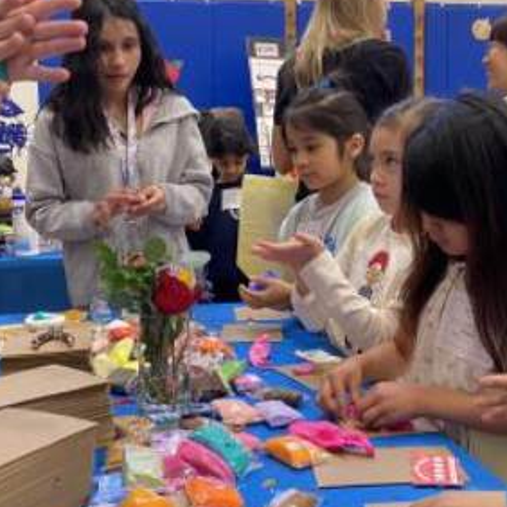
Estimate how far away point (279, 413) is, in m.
1.638
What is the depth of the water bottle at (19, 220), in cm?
378.1
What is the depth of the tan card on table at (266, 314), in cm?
253.0
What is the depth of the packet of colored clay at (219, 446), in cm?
143.8
